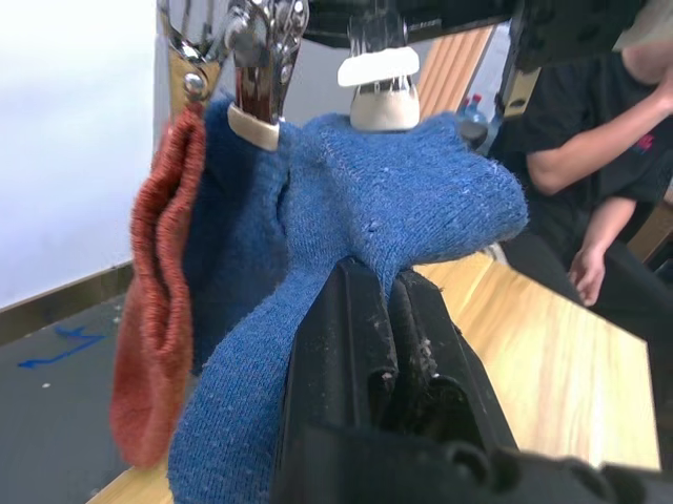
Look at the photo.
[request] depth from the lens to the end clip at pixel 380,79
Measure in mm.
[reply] around 125 millimeters
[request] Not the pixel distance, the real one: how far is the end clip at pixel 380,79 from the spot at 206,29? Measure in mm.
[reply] around 51 millimeters
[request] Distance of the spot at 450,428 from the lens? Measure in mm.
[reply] around 61 millimeters
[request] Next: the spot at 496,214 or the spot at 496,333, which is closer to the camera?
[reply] the spot at 496,214
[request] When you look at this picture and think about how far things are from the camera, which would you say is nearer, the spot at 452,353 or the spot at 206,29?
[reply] the spot at 452,353
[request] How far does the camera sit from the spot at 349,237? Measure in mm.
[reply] around 99 millimeters
